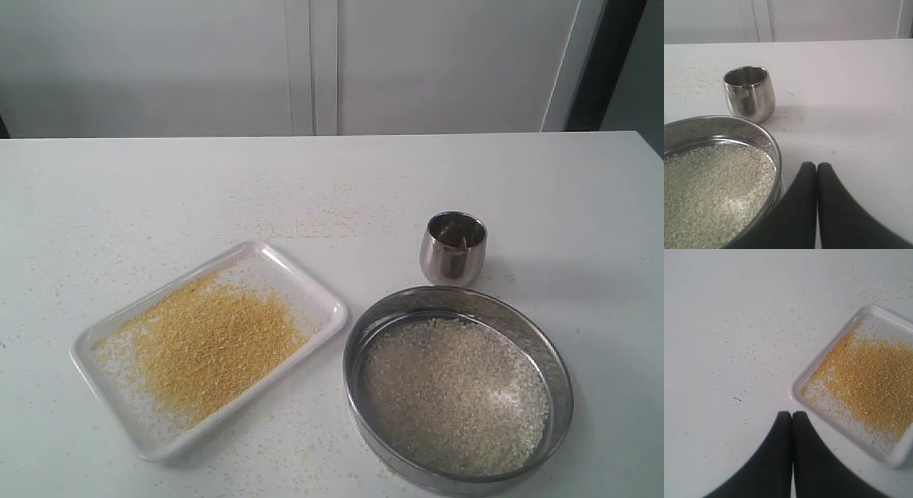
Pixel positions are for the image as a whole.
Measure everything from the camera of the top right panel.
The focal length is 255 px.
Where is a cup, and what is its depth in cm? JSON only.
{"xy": [749, 94], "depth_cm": 36.1}
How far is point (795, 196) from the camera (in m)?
0.087
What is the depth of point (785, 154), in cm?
35.0
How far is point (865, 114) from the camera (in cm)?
41.5
